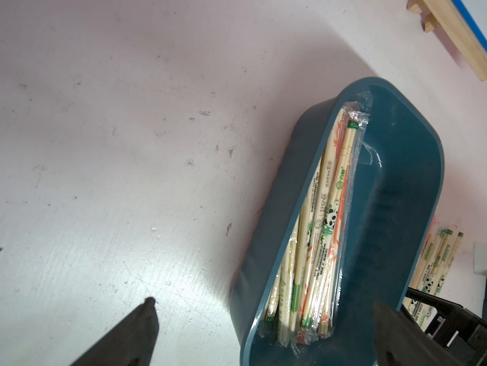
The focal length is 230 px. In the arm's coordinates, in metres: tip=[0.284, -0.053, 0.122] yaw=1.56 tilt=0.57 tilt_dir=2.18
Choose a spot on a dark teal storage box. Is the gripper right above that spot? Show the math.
Dark teal storage box: at (400, 172)
Where the gripper would land: (201, 235)
Offset right in the image ≈ 0.225 m
Offset up in the image ≈ 0.041 m
Image right, in the arm's axes = (cos(yaw), sin(yaw)) = (cos(1.56), sin(1.56)) = (0.011, 1.000)
Image up, in the arm's axes = (-sin(yaw), cos(yaw)) = (-1.000, 0.011)
Move = offset right * image right + offset up * image up = 0.225 * (0.011, 1.000) + 0.041 * (-1.000, 0.011) = (-0.039, 0.225) m
Goal = tip + move = (0.284, -0.053) + (-0.039, 0.225) = (0.245, 0.172) m
Length of the move = sqrt((-0.039)^2 + 0.225^2) = 0.228 m
Lined up (within 0.02 m)? 0.228 >= 0.02, so no
